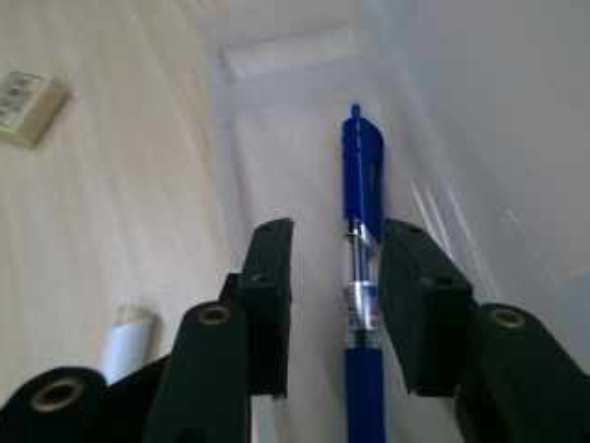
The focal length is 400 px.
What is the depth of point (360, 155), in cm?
14.9
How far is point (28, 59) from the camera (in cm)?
19.8
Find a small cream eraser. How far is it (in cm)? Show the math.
Location: (21, 107)
Opposite edges: (0, 138), (42, 76)
Size in the image = √((42 - 0)² + (138 - 76)²) = 75 px
Physical size ≈ 3.3 cm
Distance = focal length × physical size / size in the image = 400 × 3.3 / 75 = 17.6 cm
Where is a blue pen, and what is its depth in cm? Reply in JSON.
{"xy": [364, 141], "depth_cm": 15.2}
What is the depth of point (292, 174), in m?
0.16
